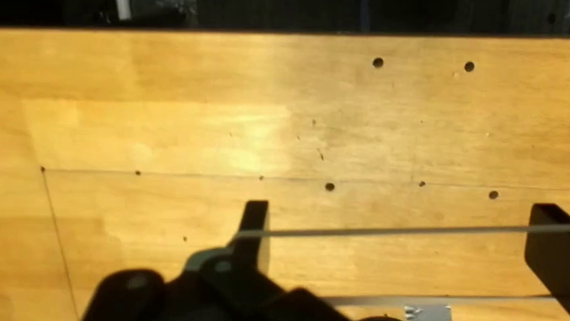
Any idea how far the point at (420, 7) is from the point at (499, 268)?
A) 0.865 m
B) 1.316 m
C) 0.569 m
A
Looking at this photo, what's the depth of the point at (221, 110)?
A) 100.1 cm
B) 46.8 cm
B
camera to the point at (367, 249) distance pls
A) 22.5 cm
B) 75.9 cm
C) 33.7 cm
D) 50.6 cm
D
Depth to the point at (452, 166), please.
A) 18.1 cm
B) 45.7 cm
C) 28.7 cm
B
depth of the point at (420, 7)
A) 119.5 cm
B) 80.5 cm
A
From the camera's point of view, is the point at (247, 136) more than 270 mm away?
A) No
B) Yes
B
